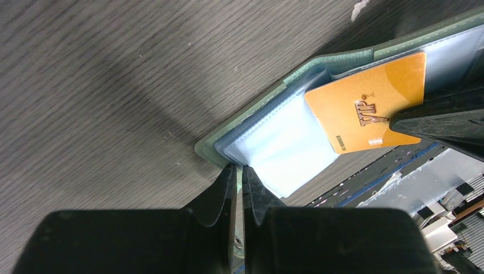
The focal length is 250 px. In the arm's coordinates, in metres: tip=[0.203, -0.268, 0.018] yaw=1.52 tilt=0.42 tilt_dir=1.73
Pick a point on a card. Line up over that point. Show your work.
Card: at (353, 104)
Where the gripper would land: (232, 160)
Gap right in the image ≈ 0.065 m
Gap up in the image ≈ 0.037 m
Image right, in the arm's axes = (cos(yaw), sin(yaw)) = (cos(1.52), sin(1.52)) = (0.051, 0.999)
Image up, in the arm's axes = (-sin(yaw), cos(yaw)) = (-0.999, 0.051)
Move = gap right × image right + gap up × image up = 0.065 × (0.051, 0.999) + 0.037 × (-0.999, 0.051) = (-0.034, 0.067) m
Target = tip + move = (0.203, -0.268) + (-0.034, 0.067) = (0.169, -0.201) m
Length of the move = √((-0.034)² + 0.067²) = 0.075 m
Lined up before moving (within 0.02 m)? 0.075 ≥ 0.02, so no
